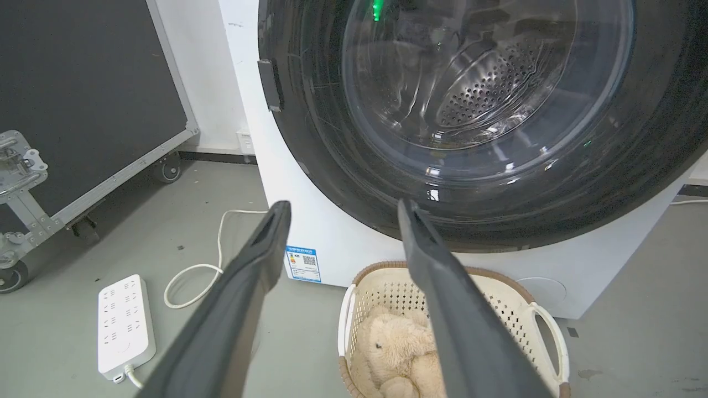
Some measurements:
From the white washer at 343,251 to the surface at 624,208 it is 41.7 centimeters.
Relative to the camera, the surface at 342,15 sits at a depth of 31.2 centimeters.
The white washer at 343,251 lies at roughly 52.8 centimeters from the camera.
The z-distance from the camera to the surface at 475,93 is 36.0 centimeters.
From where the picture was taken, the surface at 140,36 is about 81.3 centimeters away.
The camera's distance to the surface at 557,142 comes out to 33.9 centimeters.
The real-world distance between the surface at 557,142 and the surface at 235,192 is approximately 95.6 centimeters.
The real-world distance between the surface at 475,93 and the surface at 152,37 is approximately 102.9 centimeters.
